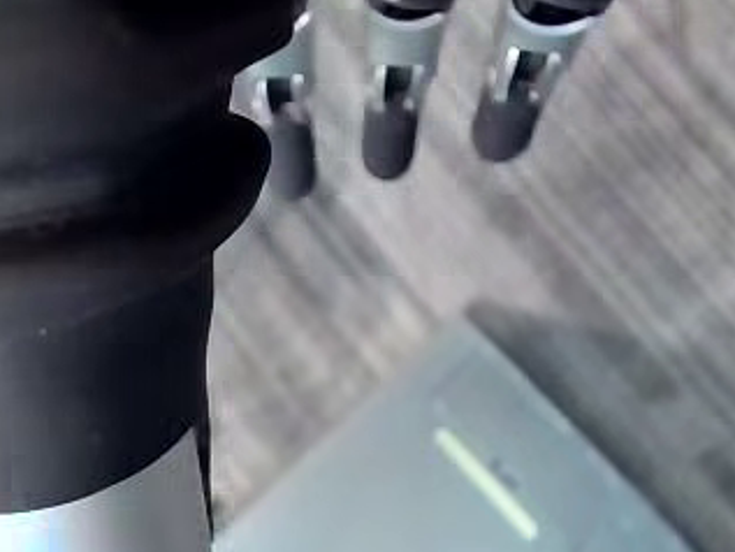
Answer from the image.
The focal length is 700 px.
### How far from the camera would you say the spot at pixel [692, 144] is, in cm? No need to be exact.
48 cm

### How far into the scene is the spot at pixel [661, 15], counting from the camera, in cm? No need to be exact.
45 cm

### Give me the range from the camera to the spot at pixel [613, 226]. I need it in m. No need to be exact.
0.53 m

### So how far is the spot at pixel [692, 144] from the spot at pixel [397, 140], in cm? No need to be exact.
37 cm

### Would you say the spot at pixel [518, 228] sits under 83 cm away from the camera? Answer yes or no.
yes

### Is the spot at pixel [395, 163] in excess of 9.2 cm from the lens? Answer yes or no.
yes

